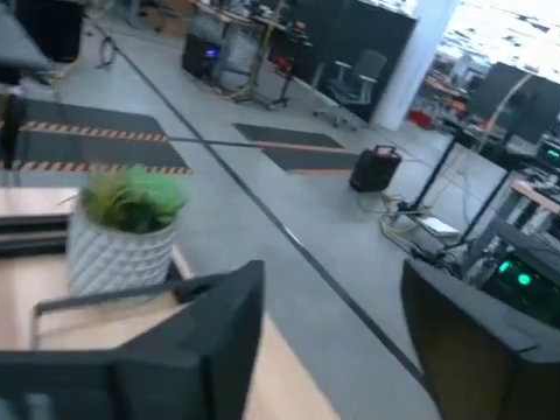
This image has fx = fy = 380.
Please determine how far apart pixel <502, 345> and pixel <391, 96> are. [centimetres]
554.7 centimetres.
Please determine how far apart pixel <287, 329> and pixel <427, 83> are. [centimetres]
455.0 centimetres.
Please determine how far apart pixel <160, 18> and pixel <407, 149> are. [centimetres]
380.3 centimetres.
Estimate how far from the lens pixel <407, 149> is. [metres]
4.929 metres.
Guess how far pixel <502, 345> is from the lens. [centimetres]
6.2 centimetres.
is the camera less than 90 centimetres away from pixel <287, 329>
No.
